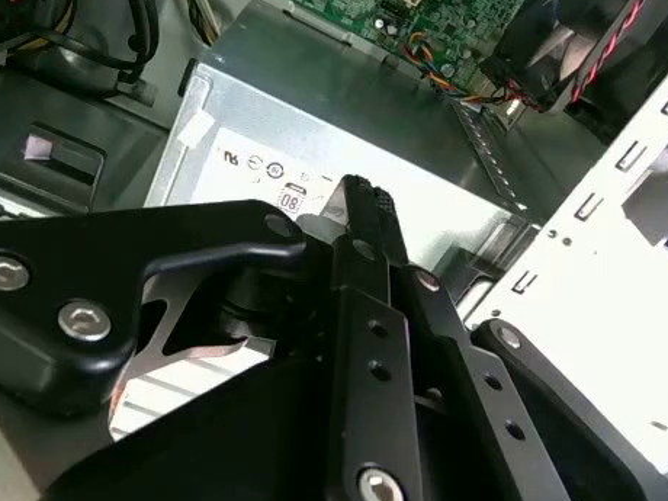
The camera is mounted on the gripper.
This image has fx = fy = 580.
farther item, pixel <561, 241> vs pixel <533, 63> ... pixel <533, 63>
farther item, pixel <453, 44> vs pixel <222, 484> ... pixel <453, 44>
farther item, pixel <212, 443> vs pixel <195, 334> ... pixel <195, 334>
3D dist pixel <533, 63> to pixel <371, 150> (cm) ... 9.4
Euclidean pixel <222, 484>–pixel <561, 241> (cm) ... 18.2
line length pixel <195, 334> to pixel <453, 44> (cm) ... 27.3
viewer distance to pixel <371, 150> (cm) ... 21.3
